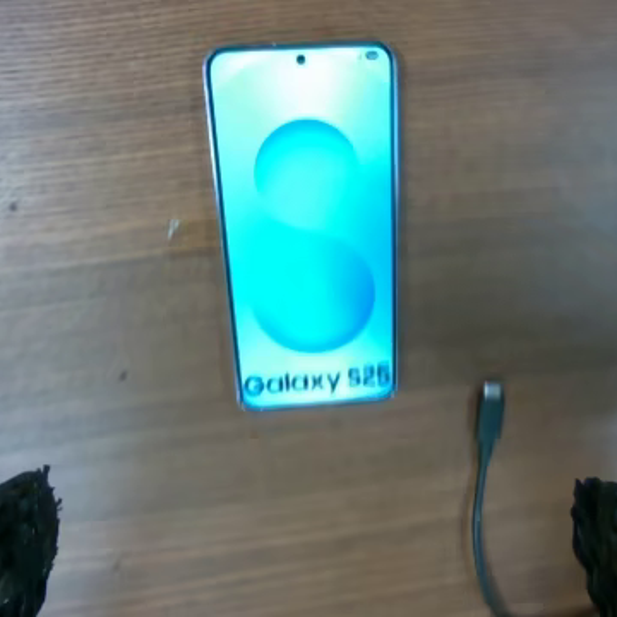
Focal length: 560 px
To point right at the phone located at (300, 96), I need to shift 0.9 cm left and 5.3 cm up.
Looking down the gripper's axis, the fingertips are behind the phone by 14.8 cm.
